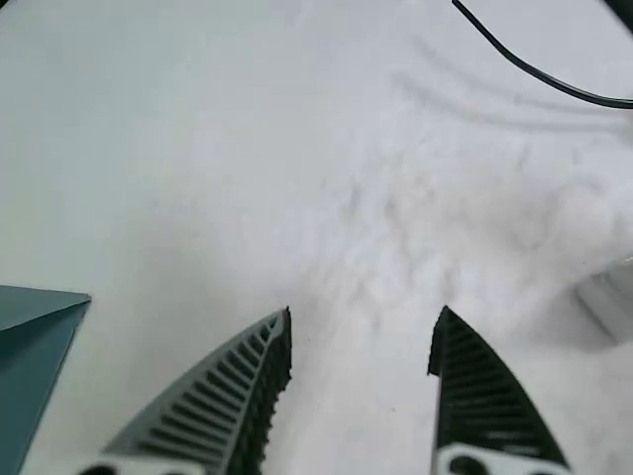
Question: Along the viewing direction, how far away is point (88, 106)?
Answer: 32.2 cm

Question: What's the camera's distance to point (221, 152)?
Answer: 28.0 cm

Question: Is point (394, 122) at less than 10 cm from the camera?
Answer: nope

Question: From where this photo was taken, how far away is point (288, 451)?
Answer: 19.2 cm

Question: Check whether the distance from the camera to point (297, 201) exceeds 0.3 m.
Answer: nope

